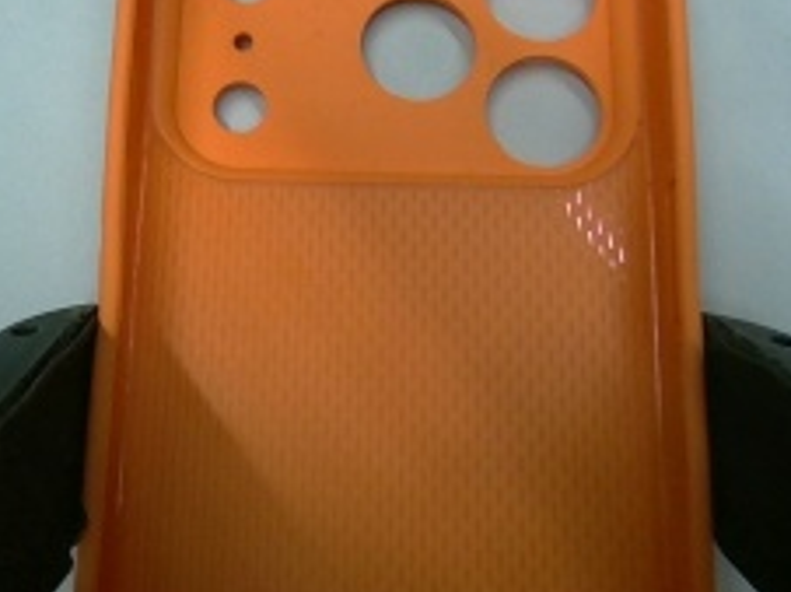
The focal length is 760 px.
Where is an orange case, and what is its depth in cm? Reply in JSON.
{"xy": [400, 534], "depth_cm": 8.4}
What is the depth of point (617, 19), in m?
0.10
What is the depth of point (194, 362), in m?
0.09
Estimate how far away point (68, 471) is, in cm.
7.7
